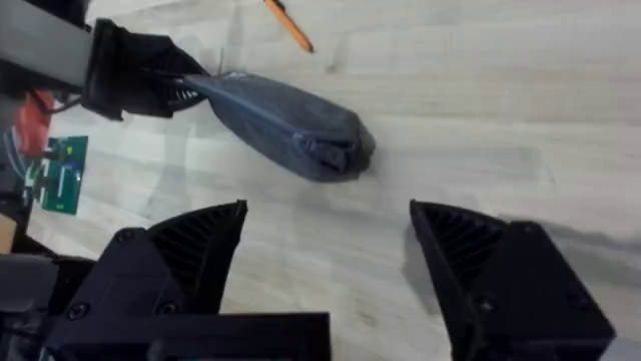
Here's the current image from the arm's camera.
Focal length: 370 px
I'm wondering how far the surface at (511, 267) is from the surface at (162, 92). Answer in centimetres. 40.5
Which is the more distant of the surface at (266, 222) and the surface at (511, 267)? surface at (266, 222)
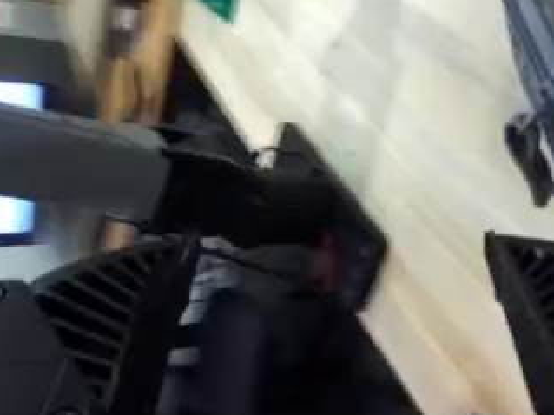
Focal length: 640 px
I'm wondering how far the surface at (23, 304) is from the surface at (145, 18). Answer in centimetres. 168.5
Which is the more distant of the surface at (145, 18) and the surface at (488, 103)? surface at (145, 18)
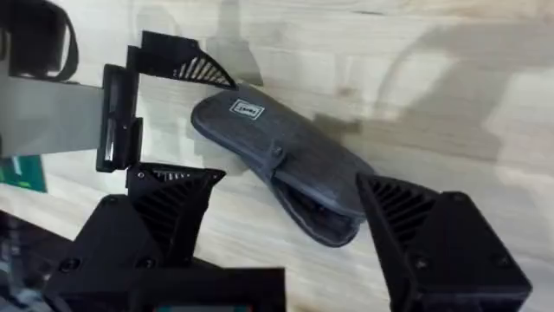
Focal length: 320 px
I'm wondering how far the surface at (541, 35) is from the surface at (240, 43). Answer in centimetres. 30.7
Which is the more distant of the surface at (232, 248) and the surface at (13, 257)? surface at (13, 257)
